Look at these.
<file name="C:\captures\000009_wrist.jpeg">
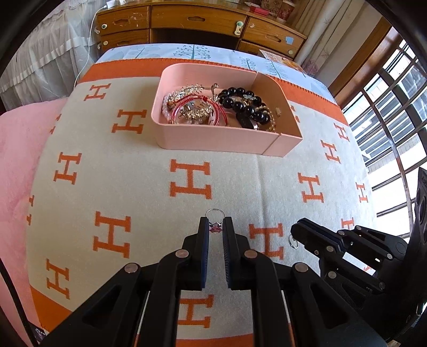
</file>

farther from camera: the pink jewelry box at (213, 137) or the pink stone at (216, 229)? The pink jewelry box is the farther one.
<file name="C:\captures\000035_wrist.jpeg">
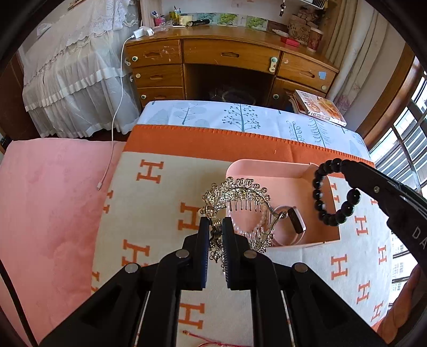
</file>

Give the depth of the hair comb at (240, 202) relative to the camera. Close to 143 millimetres.
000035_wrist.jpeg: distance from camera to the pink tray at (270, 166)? Close to 249 millimetres.
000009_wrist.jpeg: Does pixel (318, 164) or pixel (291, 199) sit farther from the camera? The farther one is pixel (318, 164).
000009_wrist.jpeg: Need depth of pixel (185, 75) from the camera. About 212 millimetres from the camera.
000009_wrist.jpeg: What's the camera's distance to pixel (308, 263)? Roughly 171 millimetres.
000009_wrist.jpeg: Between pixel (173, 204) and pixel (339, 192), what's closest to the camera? I'd say pixel (173, 204).
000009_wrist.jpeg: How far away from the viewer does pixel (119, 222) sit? The camera is 151 millimetres from pixel (119, 222).
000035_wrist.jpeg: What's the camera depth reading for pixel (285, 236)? 229 millimetres, roughly.
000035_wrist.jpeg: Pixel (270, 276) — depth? Looks like 59 millimetres.
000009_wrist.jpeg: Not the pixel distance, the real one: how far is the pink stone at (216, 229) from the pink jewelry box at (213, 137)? Just about 97 millimetres.
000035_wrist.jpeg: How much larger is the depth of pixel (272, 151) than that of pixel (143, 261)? 94 millimetres farther.
